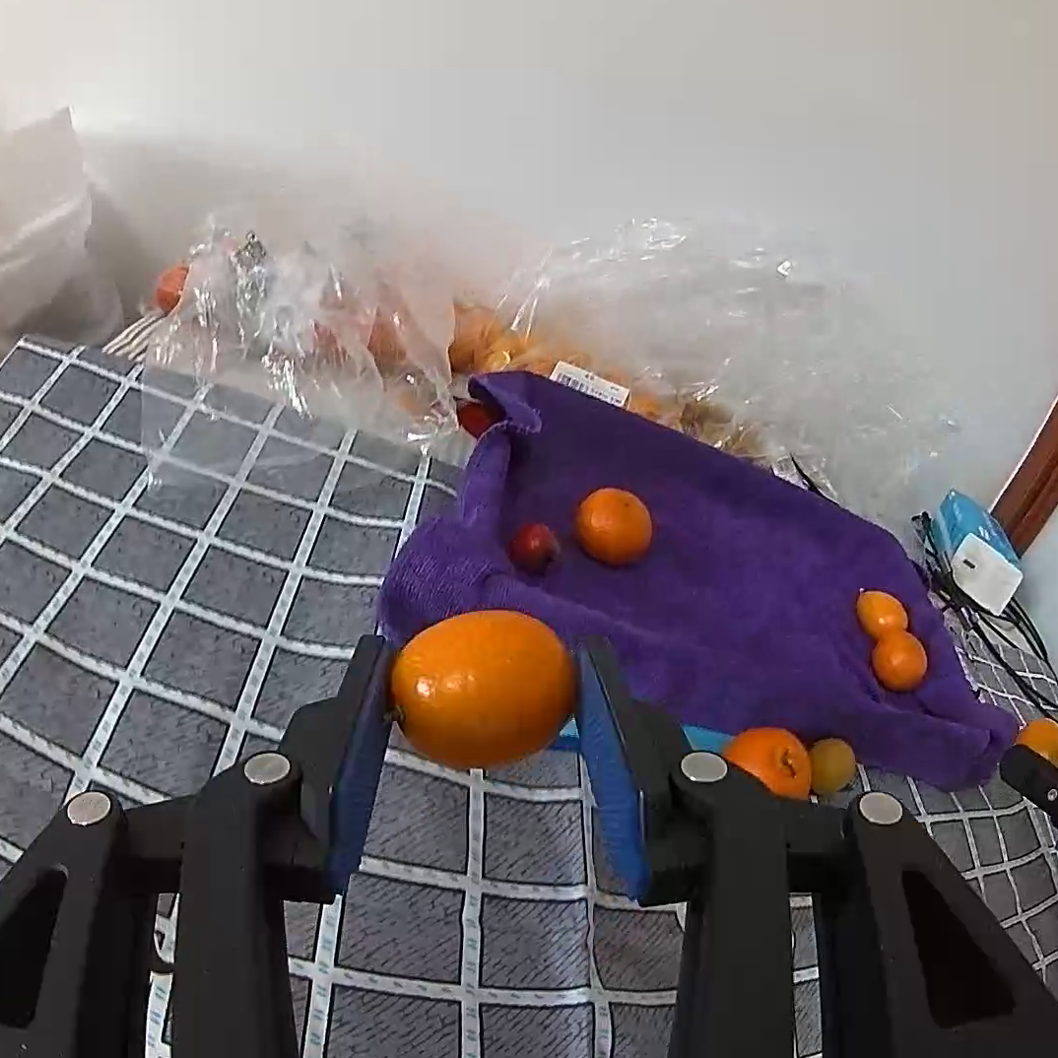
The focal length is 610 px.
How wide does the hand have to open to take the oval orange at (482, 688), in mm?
The real-world width of the oval orange at (482, 688) is close to 34 mm.
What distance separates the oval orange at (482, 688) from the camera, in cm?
The camera is separated from the oval orange at (482, 688) by 10.1 cm.
